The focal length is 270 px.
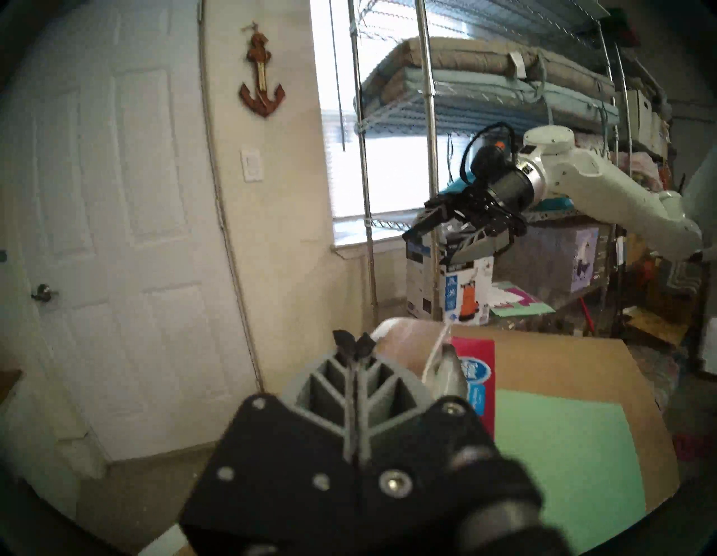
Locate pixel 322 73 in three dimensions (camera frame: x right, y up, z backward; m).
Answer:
(-0.137, 0.825, -1.022)

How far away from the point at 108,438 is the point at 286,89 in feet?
5.50

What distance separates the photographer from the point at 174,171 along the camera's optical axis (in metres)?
0.89

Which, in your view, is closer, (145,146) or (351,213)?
(145,146)

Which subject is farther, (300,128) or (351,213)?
(351,213)

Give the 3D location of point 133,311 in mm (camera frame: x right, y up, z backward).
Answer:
(-857, -135, -938)

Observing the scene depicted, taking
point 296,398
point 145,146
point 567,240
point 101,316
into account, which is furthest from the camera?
point 567,240

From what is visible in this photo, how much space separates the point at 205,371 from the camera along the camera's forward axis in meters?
1.10

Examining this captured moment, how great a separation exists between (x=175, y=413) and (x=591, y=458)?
4.660ft

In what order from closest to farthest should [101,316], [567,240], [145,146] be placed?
[145,146], [101,316], [567,240]

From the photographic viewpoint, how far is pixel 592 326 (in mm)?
1442

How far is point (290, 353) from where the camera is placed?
1192 millimetres

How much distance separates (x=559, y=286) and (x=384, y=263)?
81.9 cm

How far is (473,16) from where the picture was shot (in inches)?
40.36

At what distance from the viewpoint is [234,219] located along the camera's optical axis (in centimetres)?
98.6

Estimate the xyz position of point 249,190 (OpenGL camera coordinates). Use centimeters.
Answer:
(-39.5, 31.8, -98.0)

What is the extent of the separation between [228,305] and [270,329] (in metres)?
0.20

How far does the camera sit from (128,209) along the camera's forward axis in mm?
861

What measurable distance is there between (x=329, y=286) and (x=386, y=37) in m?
1.09

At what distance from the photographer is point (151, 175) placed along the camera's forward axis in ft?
2.84

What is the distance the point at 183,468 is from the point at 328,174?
1.46 meters

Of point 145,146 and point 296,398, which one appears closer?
point 296,398

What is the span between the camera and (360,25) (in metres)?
0.94
